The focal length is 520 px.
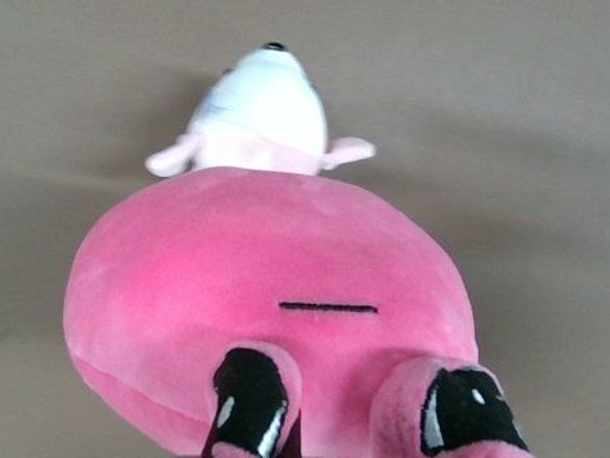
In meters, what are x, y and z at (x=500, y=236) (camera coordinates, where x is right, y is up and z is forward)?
(0.226, -0.009, 0.608)

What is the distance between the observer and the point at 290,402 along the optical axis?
0.479 feet

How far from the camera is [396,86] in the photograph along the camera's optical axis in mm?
549

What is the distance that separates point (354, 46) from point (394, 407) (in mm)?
443

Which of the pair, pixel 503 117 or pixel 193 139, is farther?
pixel 503 117

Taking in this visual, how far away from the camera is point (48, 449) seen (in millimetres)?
528

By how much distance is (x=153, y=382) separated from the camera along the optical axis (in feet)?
0.578

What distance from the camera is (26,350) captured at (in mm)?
506

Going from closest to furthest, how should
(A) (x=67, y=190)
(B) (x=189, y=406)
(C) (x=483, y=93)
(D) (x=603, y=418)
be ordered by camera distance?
(B) (x=189, y=406) → (A) (x=67, y=190) → (C) (x=483, y=93) → (D) (x=603, y=418)

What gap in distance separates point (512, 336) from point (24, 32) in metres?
0.615

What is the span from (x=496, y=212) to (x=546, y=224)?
6.9 cm

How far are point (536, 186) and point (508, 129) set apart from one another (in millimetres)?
77

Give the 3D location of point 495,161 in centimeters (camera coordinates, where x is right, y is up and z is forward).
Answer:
(21.2, 7.5, 59.0)

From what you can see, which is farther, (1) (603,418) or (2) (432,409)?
(1) (603,418)

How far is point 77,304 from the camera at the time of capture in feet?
0.632

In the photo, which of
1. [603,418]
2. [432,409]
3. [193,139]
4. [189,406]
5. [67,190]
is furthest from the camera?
[603,418]

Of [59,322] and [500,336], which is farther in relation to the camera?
[500,336]

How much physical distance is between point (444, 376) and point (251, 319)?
0.214ft

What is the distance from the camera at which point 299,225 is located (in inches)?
7.69

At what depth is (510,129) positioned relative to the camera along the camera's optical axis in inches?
23.14

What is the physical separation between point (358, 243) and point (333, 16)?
0.392m

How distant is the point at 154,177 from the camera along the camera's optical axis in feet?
1.662

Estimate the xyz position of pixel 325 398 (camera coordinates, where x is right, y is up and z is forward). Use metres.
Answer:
(0.007, -0.057, 0.170)
